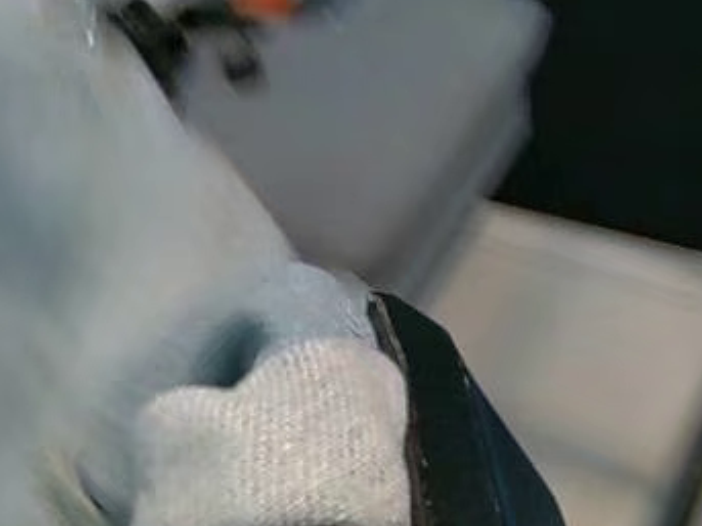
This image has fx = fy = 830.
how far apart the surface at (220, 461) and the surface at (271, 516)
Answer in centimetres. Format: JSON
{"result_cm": 0.6}
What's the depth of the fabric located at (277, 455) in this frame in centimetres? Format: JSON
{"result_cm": 6.8}
